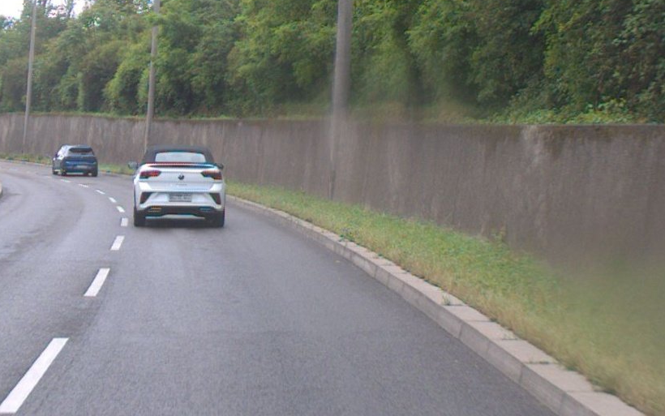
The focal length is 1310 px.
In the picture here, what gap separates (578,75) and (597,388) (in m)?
10.5

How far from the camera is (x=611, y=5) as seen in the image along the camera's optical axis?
15.2 meters

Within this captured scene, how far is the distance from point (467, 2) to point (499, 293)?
12281 mm

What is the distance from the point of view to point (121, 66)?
72.2m

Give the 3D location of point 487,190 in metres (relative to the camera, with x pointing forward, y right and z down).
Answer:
(17.05, 2.00, -0.22)

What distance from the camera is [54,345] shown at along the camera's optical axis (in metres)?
10.00

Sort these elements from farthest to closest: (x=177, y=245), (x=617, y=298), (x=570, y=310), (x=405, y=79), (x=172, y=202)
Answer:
1. (x=405, y=79)
2. (x=172, y=202)
3. (x=177, y=245)
4. (x=617, y=298)
5. (x=570, y=310)

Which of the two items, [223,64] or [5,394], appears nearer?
[5,394]

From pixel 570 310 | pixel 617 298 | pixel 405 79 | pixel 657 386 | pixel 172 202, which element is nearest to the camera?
pixel 657 386

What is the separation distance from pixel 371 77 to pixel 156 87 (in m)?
31.9

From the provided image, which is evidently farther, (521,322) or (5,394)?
(521,322)

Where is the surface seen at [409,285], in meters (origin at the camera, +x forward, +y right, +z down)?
(13.66, 0.80, 0.76)

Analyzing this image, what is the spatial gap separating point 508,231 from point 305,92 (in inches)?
1159

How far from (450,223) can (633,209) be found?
736 cm

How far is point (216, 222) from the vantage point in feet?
81.4

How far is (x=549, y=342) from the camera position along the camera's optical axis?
9.34 m

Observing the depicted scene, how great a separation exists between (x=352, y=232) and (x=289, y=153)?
57.9ft

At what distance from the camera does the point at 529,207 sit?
15.0 meters

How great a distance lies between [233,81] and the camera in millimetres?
51140

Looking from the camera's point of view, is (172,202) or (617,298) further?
(172,202)

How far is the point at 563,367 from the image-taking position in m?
8.40

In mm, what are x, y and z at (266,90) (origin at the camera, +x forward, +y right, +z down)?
(49883, -2542, -4296)

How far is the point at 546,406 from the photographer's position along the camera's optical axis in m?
7.88
